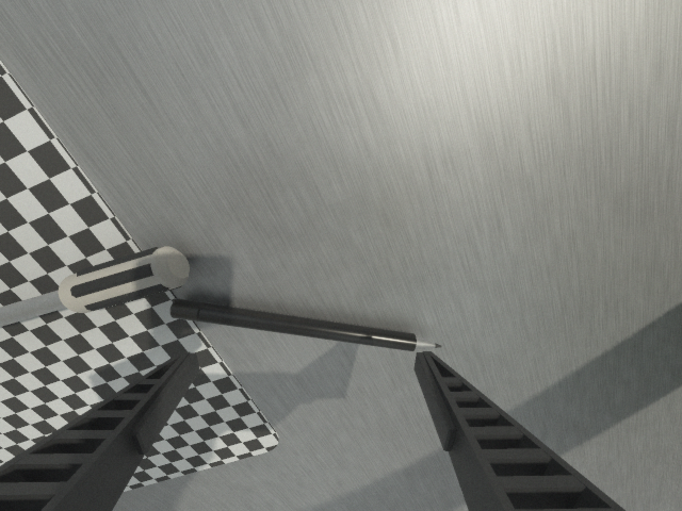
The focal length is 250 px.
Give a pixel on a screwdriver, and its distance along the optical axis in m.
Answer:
[108,284], 0.102 m

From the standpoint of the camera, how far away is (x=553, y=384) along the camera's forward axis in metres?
0.160

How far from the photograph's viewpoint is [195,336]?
13.7 centimetres

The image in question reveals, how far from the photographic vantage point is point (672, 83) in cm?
9.8

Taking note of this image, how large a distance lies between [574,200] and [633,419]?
17.9 centimetres

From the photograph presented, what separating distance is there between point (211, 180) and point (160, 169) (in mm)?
21

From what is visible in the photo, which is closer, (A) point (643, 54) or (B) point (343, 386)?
(A) point (643, 54)

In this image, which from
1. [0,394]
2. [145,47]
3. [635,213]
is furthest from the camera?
[0,394]

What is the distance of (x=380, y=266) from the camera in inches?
4.94

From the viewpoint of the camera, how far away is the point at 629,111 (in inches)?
4.01

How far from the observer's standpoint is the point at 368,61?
9.3 cm

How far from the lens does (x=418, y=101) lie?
0.099m

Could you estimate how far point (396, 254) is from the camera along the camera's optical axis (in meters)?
0.123

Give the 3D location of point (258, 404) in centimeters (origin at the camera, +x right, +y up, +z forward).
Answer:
(-5.2, -9.4, 16.0)

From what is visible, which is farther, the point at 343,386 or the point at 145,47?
the point at 343,386

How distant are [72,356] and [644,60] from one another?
296 millimetres

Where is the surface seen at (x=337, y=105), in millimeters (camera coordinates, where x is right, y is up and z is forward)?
(-1, 58, 98)

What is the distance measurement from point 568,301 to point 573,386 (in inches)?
2.71

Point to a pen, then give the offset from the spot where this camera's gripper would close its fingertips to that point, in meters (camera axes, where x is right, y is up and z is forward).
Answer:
(297, 326), offset (-0.009, 0.004, 0.032)
